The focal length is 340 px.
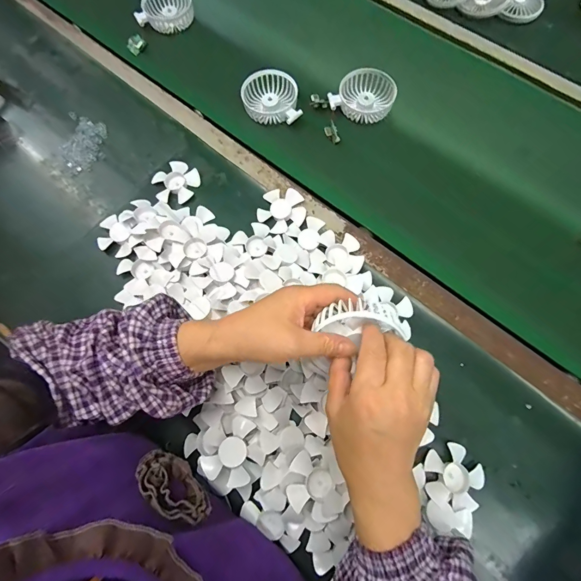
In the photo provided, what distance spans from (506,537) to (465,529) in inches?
2.47

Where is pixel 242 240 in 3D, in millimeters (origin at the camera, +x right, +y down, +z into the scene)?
(-68, -71, 490)

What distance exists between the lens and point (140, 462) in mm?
292

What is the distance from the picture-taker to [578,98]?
0.571 m

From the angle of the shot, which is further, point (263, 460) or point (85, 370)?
point (263, 460)

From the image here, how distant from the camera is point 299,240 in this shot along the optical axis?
487 millimetres

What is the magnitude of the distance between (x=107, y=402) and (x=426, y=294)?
0.401 meters

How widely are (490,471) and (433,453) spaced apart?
74mm

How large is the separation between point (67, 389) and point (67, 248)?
0.304 meters

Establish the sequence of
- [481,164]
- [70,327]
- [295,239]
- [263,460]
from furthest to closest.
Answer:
[481,164] → [295,239] → [263,460] → [70,327]

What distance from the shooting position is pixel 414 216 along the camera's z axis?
2.131 ft

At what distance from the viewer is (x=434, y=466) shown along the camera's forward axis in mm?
394

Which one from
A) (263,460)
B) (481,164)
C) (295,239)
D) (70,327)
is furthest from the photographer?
(481,164)

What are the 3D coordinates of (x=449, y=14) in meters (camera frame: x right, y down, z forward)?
(0.295, -0.514, 0.637)

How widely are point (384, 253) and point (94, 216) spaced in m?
0.438

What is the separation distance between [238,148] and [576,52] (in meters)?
0.616

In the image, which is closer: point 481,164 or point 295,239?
point 295,239

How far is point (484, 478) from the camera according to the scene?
40.2 centimetres

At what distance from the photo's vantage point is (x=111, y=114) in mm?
578

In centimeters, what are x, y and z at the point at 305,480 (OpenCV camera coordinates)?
(1.7, 20.4, 36.8)

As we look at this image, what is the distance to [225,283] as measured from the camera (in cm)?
44.1

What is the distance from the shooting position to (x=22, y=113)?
1.984 ft
